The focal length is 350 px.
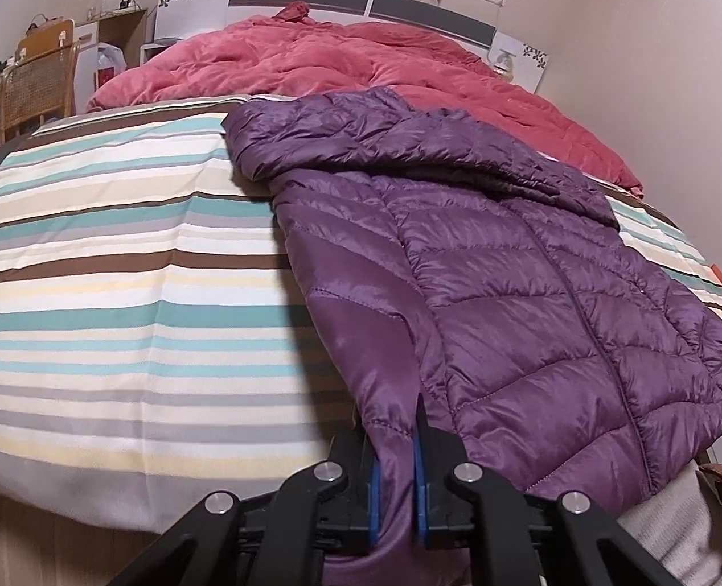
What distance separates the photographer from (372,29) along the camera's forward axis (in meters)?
1.71

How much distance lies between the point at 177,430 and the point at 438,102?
2.882ft

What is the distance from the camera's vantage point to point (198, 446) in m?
0.16

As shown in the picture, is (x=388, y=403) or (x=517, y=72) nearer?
(x=388, y=403)

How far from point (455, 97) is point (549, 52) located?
94.48 inches

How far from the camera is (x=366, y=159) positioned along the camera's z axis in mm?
317

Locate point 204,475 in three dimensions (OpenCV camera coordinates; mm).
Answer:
(-85, 93, 153)

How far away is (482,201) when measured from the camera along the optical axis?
34.9 cm

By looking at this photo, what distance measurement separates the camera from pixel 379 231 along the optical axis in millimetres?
255

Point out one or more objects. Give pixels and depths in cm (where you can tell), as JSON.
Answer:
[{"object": "striped sheet", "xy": [97, 280], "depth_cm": 22.5}, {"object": "red quilt", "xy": [347, 64], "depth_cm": 83.1}, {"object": "purple quilted jacket", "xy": [507, 292], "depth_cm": 24.2}, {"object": "wooden chair", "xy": [40, 87]}]

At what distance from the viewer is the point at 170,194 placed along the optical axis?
0.31m

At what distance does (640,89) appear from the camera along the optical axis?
4.456ft

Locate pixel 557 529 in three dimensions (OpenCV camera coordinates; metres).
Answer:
(0.041, 0.050, 0.054)

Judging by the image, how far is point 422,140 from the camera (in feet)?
1.10

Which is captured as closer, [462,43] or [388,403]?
[388,403]

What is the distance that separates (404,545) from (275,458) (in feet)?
0.34

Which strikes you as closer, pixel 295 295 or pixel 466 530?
pixel 466 530

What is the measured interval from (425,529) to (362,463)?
2.8cm
